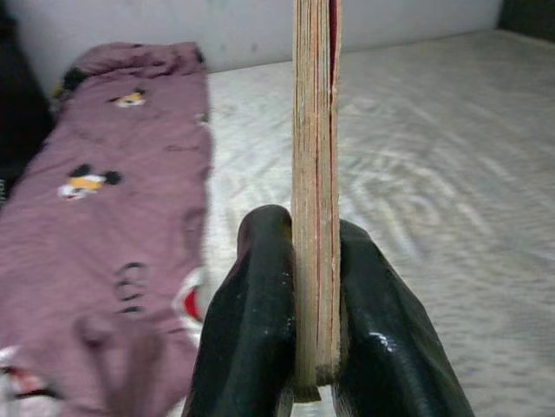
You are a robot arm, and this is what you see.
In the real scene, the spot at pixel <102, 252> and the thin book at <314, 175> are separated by 592 millimetres, point to point.
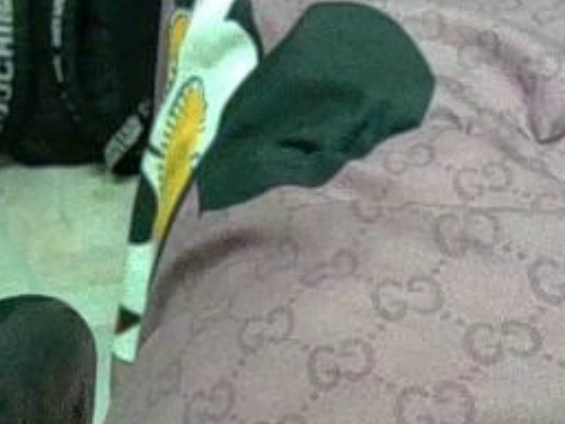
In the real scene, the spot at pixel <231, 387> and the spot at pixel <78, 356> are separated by 118 millimetres, point to point.
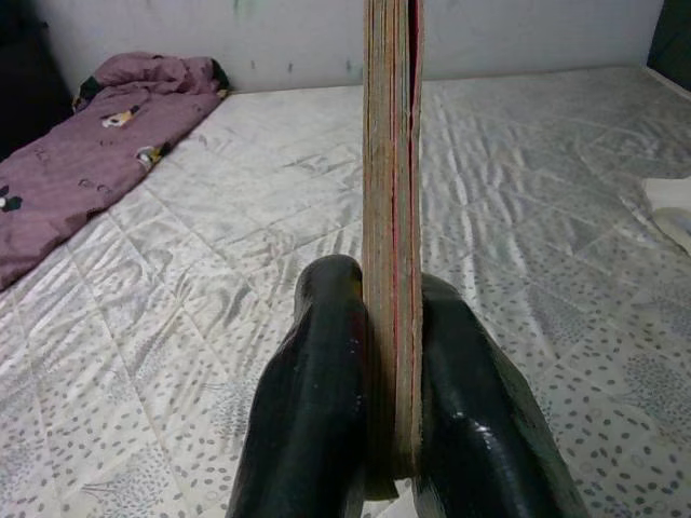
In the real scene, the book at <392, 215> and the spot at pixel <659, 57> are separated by 1474 millimetres, point to point.
